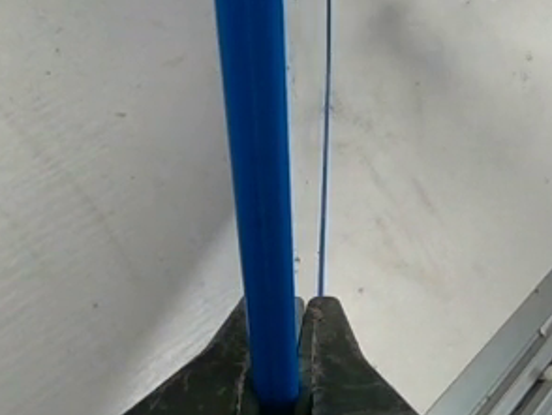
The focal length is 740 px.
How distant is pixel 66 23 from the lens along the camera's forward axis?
1.076ft

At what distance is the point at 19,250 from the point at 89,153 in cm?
5.1

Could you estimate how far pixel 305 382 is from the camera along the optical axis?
9.7 cm

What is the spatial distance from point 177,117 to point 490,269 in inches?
7.51

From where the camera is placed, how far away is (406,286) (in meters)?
0.374

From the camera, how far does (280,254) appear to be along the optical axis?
7.9cm

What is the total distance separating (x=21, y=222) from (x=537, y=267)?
28.1 cm

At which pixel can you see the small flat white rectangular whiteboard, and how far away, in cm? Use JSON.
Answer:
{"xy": [246, 53], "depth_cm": 6.4}

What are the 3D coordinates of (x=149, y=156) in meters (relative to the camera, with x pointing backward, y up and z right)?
(-0.330, 0.022, -0.055)

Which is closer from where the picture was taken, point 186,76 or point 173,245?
point 173,245

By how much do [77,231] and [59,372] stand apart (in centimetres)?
5.7

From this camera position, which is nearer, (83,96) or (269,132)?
(269,132)

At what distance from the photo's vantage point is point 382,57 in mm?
404

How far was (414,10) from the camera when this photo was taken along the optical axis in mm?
423

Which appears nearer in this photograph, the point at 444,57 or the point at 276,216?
the point at 276,216

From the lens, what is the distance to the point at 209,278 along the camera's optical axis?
1.077 ft

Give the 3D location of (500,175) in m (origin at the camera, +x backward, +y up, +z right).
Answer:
(-0.423, 0.018, 0.131)

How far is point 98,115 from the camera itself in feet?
1.065
